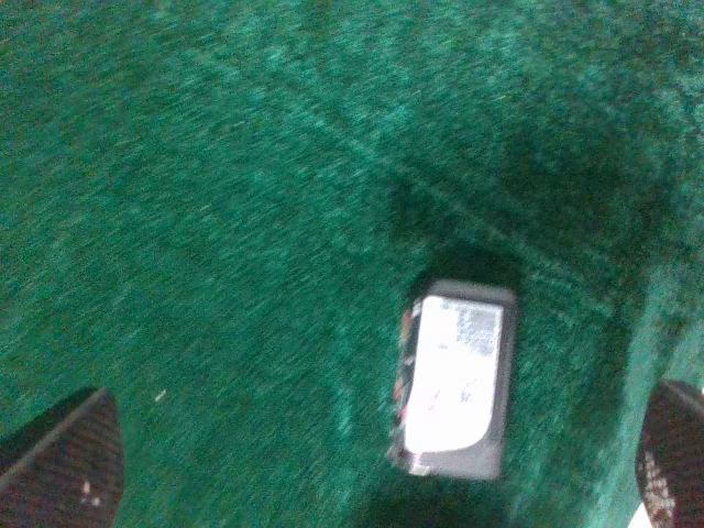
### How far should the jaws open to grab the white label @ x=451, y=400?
3.4 centimetres.

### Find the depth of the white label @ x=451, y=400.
27.0 centimetres.

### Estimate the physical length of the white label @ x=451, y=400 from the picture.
6.1 centimetres.

